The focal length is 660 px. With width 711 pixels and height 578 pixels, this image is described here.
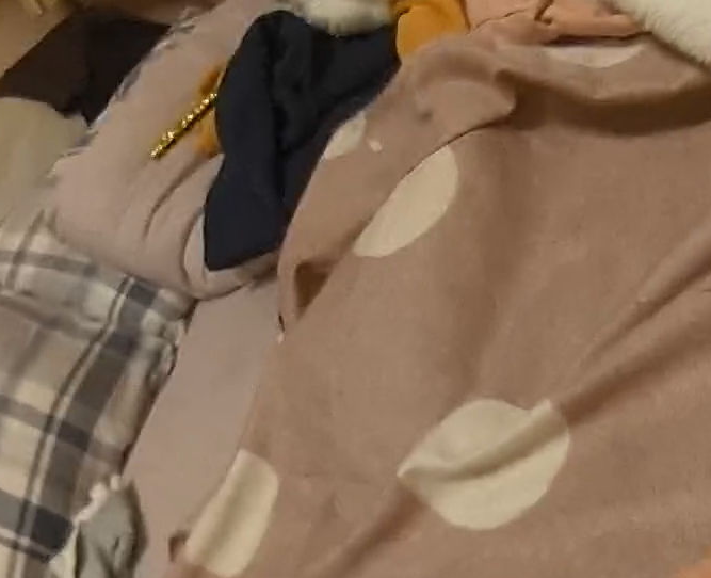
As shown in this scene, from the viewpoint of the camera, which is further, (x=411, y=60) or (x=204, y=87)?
(x=204, y=87)

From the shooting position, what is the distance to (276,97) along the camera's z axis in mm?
465

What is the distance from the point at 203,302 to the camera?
700 mm

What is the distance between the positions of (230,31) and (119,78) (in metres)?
0.359

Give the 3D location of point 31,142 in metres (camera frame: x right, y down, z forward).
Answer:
(-0.526, -0.258, 0.947)

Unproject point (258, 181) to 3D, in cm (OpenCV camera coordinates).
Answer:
(-7.4, -8.1, 48.4)

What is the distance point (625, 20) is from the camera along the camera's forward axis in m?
0.269

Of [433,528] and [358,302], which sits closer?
[433,528]

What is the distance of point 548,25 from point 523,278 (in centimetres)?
12.8

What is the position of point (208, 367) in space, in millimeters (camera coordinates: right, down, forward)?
(-130, 62, 567)

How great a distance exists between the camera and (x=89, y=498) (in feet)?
1.816

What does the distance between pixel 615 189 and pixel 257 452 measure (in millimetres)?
220

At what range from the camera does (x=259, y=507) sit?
325 millimetres

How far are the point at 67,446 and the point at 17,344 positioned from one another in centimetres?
13.4

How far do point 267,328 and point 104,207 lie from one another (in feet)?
0.910

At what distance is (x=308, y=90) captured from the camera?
0.451m

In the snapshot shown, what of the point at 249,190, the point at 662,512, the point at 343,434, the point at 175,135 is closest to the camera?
the point at 662,512

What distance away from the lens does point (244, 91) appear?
480 millimetres

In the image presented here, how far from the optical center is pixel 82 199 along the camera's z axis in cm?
67.2

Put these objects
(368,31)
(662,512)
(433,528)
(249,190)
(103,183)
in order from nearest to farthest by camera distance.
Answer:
1. (662,512)
2. (433,528)
3. (368,31)
4. (249,190)
5. (103,183)

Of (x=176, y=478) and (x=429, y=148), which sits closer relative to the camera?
(x=429, y=148)

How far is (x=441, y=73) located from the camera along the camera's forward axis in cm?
33.2

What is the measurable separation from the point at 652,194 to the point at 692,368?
0.102 metres
